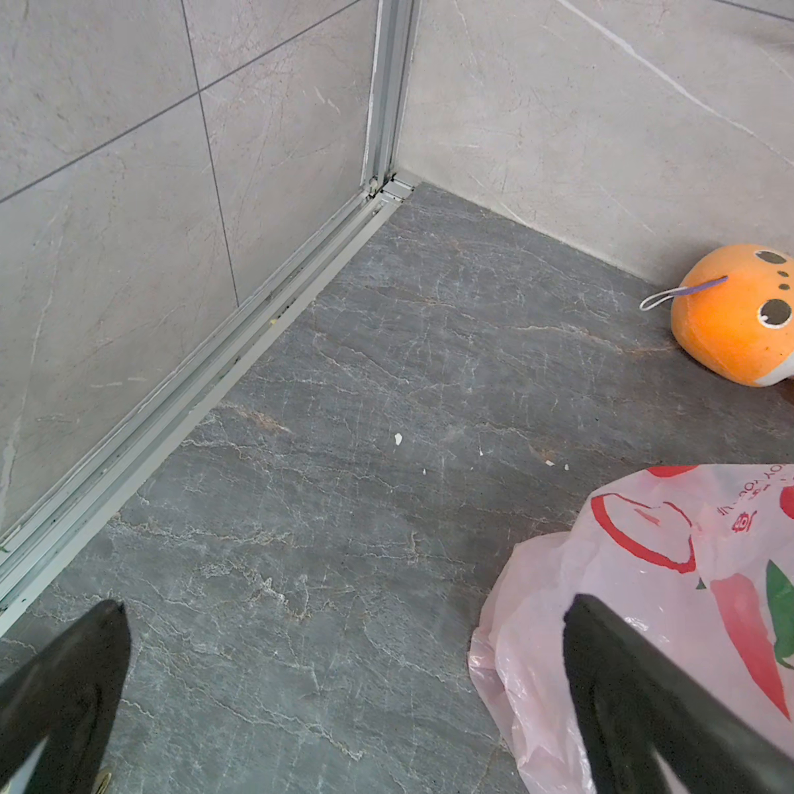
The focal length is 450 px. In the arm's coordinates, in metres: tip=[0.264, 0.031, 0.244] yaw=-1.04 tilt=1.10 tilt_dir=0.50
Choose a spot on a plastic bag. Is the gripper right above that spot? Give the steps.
Plastic bag: pixel (777, 569)
Spot straight below the gripper: (319, 697)
Gap right in the picture: about 0.191 m
Gap up in the picture: about 0.036 m
Picture right, in the arm's axes = (cos(yaw), sin(yaw)) = (cos(-1.04), sin(-1.04)) = (0.506, -0.862)
Picture up, in the arm's axes = (-sin(yaw), cos(yaw)) = (0.862, 0.506)
Move = gap right * picture right + gap up * picture up = 0.191 * (0.506, -0.862) + 0.036 * (0.862, 0.506) = (0.128, -0.146) m
Goal = tip + move = (0.264, 0.031) + (0.128, -0.146) = (0.392, -0.115) m
Distance to move = sqrt(0.128^2 + (-0.146)^2) = 0.194 m
Lined up (within 0.02 m)? 0.194 >= 0.02, so no
